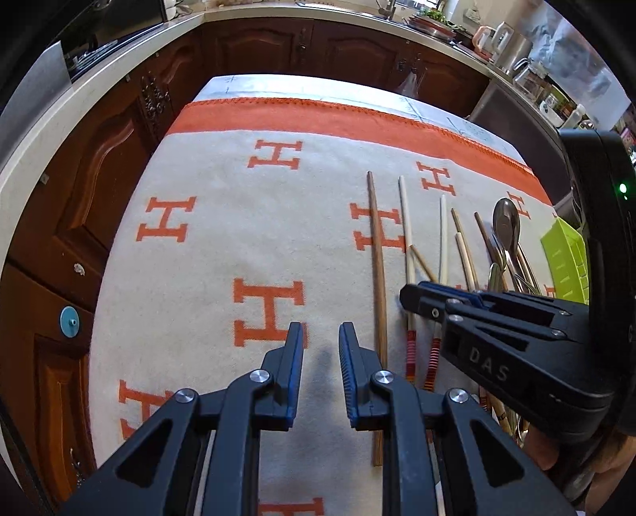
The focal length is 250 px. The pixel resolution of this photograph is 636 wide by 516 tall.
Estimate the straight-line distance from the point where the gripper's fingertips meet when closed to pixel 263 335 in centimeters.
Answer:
3.6

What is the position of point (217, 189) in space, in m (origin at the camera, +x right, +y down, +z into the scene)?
(-0.082, -0.066, 0.184)

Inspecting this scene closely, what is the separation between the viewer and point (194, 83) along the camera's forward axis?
19.77 inches

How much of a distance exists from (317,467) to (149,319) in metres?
0.144

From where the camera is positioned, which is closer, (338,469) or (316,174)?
(338,469)

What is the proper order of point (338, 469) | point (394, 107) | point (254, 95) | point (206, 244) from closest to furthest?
point (338, 469)
point (206, 244)
point (254, 95)
point (394, 107)

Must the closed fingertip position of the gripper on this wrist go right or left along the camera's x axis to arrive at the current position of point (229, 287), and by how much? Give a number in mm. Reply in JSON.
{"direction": "left", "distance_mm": 57}

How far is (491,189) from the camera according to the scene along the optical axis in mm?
261

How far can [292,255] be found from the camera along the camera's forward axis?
0.171 metres

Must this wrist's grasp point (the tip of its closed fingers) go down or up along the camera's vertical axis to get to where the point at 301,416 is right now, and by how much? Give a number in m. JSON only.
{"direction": "down", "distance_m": 0.053}

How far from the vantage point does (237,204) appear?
0.181 metres

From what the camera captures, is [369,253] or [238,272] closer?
[238,272]

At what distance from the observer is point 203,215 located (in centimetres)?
17.2

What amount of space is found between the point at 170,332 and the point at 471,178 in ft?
1.175

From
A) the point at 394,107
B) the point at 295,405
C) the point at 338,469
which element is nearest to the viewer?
the point at 295,405

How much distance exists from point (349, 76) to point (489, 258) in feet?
2.716

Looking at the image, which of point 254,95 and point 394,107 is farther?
point 394,107

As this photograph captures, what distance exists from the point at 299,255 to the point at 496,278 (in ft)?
0.513

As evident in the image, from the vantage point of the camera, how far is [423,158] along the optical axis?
250 mm

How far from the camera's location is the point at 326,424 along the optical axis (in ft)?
0.419

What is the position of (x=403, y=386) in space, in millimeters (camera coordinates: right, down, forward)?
(29, 39, 72)

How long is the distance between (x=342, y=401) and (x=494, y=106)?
43.85 inches

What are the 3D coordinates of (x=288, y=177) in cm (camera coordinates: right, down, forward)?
(-2.4, -8.0, 20.0)

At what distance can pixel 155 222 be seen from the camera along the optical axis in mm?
163

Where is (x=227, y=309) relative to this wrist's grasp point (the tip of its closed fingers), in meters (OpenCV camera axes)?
(-0.057, -0.010, 0.017)

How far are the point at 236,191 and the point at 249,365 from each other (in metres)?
0.134

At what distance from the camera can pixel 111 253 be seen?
0.146 meters
